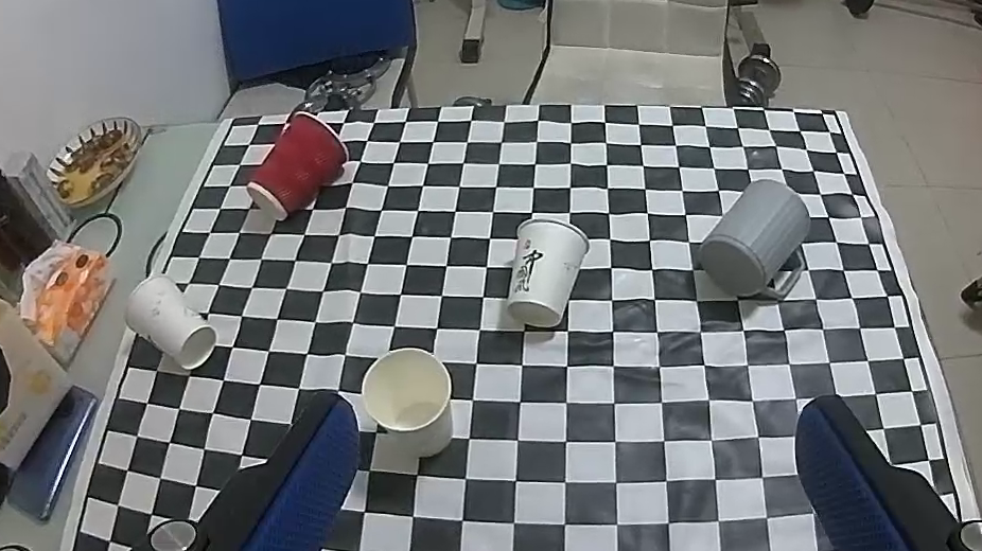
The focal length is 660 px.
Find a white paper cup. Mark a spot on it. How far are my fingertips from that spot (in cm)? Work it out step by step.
Where the fingertips would meet: at (579, 407), depth ≈ 12.9 cm
White paper cup: at (554, 247), depth ≈ 63.8 cm
Ahead = object depth − fingertip depth = 63.8 − 12.9 = 50.9 cm
Right of the fingertips ≈ -2.1 cm
Down from the fingertips ≈ -1.7 cm
Straight-line distance = √(ahead² + right² + down²) = √(50.9² + (-2.1)² + (-1.7)²) = 51.0 cm
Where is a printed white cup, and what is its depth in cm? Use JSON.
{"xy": [158, 314], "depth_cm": 57.4}
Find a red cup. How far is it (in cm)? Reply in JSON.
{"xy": [305, 161], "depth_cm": 72.4}
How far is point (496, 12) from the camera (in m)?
2.381
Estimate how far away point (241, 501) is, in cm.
8.5
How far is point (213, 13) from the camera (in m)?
1.268
